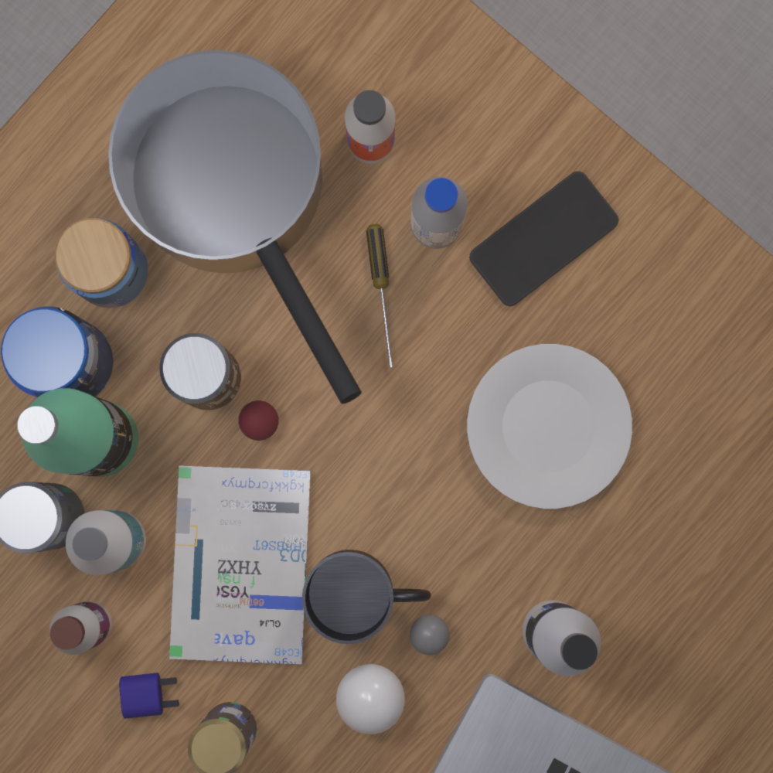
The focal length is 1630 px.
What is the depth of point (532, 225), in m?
1.637
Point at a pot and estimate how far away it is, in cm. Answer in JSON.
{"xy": [226, 176], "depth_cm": 164.5}
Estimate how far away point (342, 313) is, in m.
1.639
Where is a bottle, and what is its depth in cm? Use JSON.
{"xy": [105, 541], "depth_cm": 147.8}
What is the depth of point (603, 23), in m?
2.603
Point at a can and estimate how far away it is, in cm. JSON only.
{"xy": [223, 739], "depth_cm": 147.7}
